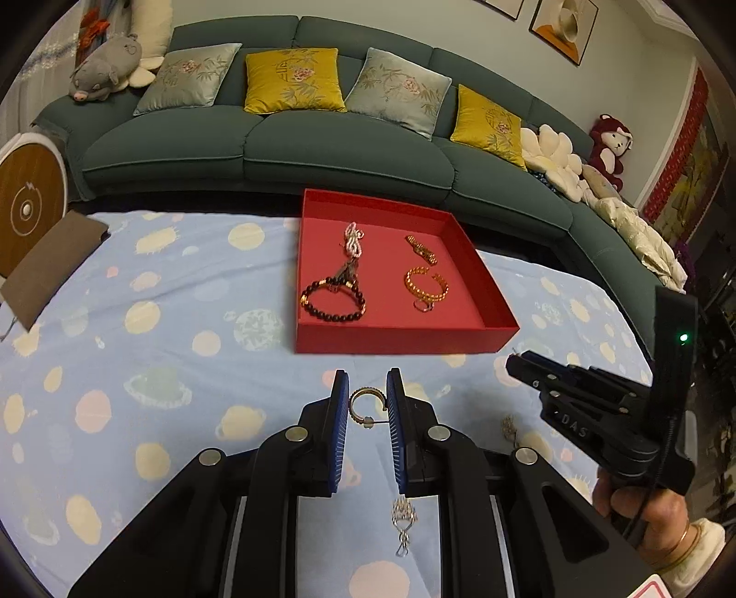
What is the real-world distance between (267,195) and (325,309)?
1.041 m

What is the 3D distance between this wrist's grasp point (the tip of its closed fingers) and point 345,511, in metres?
0.129

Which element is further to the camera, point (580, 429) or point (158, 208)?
point (158, 208)

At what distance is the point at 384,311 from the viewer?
12.77 inches

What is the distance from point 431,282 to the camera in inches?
14.98

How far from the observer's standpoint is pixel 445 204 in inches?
38.04

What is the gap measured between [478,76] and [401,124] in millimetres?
664

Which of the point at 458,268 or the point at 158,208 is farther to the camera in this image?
the point at 158,208

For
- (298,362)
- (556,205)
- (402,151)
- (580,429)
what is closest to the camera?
(580,429)

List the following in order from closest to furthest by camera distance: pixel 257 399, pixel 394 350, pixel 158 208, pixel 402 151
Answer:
pixel 257 399, pixel 394 350, pixel 402 151, pixel 158 208

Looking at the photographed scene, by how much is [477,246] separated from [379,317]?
113.6 cm

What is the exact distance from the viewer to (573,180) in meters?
1.274

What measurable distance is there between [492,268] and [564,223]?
0.959 metres

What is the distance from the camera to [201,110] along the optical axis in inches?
29.23

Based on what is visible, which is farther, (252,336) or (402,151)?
(402,151)

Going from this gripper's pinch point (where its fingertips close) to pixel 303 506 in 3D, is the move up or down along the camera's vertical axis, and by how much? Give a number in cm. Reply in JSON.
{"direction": "down", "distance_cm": 11.2}

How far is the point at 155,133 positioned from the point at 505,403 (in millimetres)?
1158

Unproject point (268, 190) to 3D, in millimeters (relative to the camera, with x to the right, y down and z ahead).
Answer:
(-343, -404, 867)

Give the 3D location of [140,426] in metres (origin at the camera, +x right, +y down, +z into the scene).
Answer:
(-0.191, 0.098, 0.166)

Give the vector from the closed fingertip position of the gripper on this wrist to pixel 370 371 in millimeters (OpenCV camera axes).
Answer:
(1, 25, 137)

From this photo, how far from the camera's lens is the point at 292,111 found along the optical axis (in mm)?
877

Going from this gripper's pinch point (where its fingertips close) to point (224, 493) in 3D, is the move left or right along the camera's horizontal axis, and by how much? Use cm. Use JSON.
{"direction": "left", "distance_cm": 4.0}

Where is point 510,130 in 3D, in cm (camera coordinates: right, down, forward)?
(71.2, -89.8, 110.1)

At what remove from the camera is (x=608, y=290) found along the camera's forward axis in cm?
84.8

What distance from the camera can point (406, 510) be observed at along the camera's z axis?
7.34 inches

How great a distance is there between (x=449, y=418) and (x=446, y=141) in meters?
1.200

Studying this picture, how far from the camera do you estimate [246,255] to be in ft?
1.066
